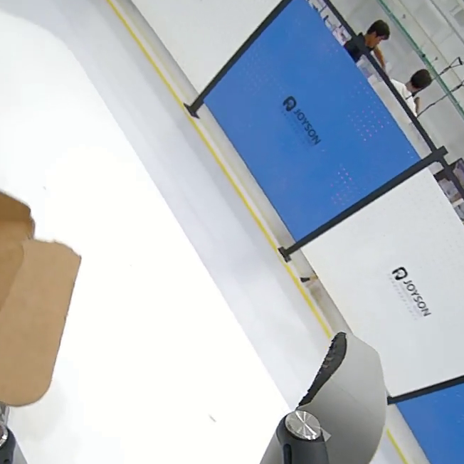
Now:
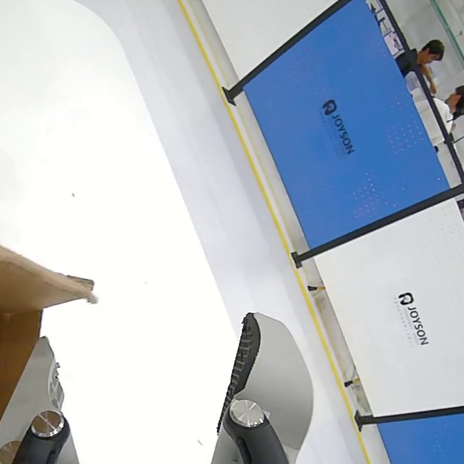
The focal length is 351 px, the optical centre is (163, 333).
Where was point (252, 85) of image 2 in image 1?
[212, 95]
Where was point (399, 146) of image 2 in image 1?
[364, 128]
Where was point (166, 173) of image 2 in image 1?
[137, 166]
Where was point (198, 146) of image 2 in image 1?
[169, 161]
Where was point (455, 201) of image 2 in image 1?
[430, 173]
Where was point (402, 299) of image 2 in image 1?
[396, 274]
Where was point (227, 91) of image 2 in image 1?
[189, 106]
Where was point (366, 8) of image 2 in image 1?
[309, 8]
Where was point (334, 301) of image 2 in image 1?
[329, 288]
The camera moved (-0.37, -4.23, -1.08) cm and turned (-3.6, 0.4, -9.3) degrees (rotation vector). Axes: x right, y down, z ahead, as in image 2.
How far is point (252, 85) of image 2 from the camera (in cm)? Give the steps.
Match in image 1: (212, 95)
Lens distortion: too large to triangulate
Depth by eye ≈ 239.4 cm
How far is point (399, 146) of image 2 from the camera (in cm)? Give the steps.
Match in image 1: (364, 128)
Lens distortion: too large to triangulate
Depth by eye ≈ 204.4 cm
